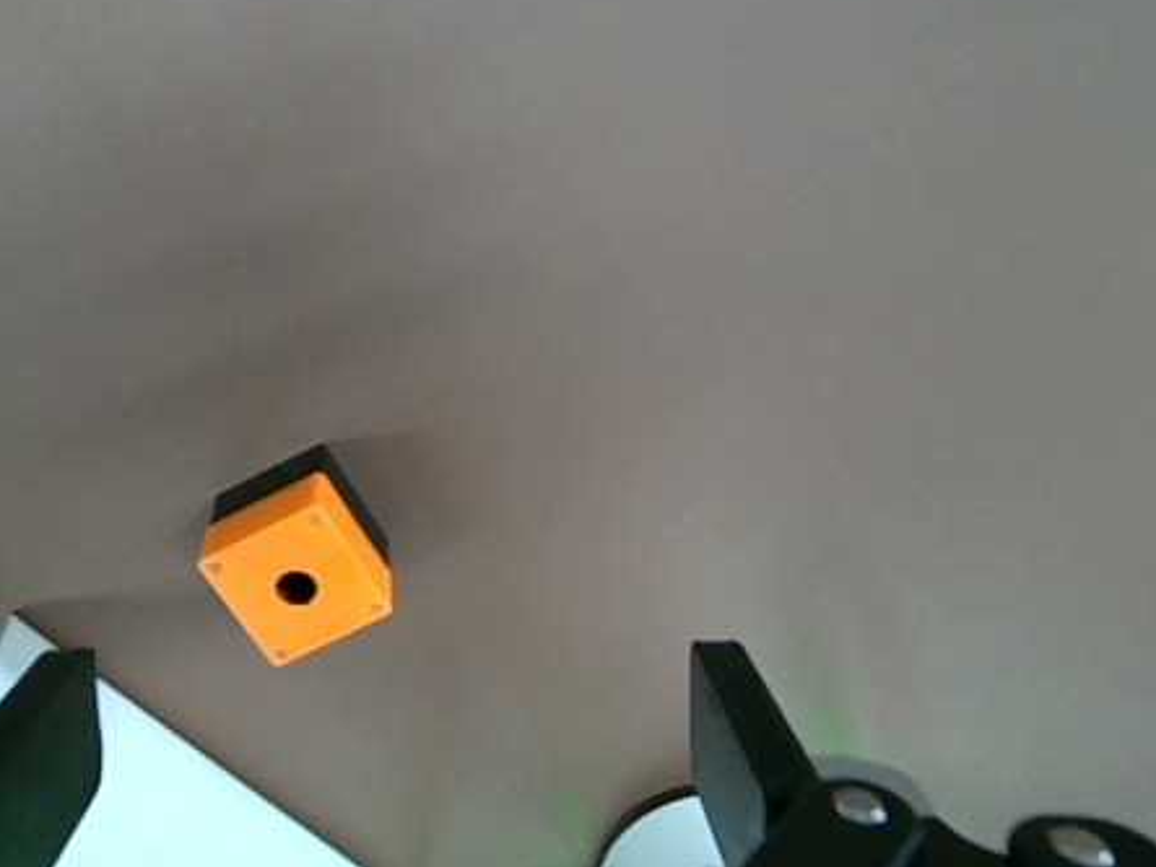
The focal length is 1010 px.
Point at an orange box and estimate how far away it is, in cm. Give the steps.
Pixel: (294, 554)
Endpoints: (252, 478), (337, 639)
Size in pixels = √((337 - 252)² + (639 - 478)²) = 182 px
Physical size ≈ 9.8 cm
Distance from the camera = focal length · physical size / size in pixels = 1010 · 9.8 / 182 = 54.4 cm
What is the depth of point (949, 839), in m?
0.11
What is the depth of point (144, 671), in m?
0.60
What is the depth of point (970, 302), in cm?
55.5
